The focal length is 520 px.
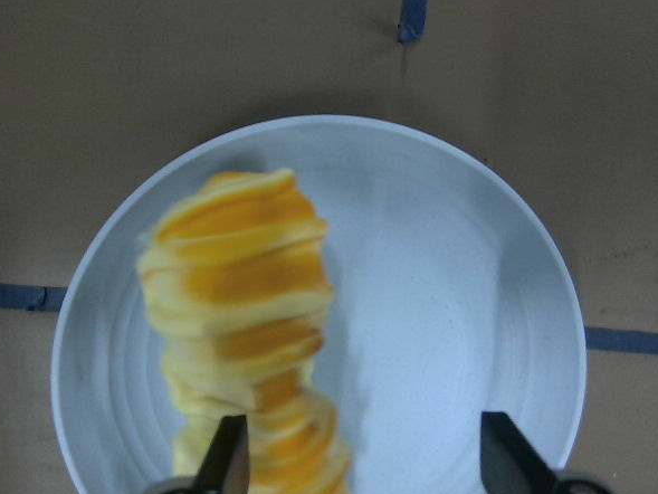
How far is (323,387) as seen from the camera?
0.706ft

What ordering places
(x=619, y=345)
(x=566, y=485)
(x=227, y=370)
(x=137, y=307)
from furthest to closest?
(x=619, y=345) > (x=137, y=307) > (x=227, y=370) > (x=566, y=485)

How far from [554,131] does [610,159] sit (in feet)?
0.089

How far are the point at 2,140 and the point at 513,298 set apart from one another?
0.685 ft

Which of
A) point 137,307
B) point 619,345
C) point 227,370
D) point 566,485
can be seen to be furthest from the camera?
point 619,345

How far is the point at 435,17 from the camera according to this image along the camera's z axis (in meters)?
0.202

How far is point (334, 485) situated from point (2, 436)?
14.0cm

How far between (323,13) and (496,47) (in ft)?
0.227

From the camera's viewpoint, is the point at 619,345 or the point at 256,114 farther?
the point at 619,345

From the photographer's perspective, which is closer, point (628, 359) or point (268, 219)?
point (268, 219)

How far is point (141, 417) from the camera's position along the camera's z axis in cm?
20.5

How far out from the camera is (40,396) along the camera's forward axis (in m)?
0.211

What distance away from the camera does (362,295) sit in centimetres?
21.1

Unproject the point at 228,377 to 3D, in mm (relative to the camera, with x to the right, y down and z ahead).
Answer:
(-32, 41, 164)

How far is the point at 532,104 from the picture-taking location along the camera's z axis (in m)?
0.210

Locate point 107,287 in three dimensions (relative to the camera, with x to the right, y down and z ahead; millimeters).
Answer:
(-83, 15, 194)

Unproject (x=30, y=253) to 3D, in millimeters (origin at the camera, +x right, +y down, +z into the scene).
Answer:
(-118, 2, 203)

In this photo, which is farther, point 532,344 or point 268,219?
point 532,344

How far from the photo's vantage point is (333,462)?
183 millimetres

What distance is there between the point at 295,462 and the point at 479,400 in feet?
0.293

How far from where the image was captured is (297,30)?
199mm

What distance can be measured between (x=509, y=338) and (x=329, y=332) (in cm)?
7.5

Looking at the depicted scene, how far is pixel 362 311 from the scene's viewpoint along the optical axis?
0.212 m
